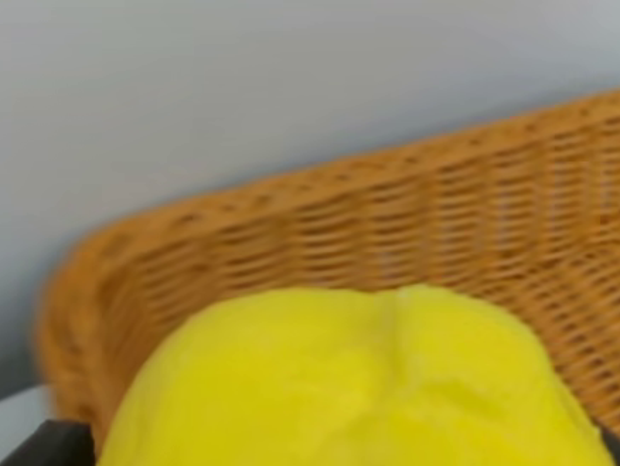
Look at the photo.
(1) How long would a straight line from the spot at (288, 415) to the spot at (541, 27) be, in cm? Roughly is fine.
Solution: Estimated: 29 cm.
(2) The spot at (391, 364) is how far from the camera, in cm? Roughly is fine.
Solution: Close to 9 cm.
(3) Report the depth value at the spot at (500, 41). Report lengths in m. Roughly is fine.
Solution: 0.33 m from the camera.
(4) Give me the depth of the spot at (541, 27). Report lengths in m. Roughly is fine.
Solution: I'd say 0.34 m.
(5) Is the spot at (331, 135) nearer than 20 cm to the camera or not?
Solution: Nope.
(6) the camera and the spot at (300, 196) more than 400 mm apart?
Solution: Nope.
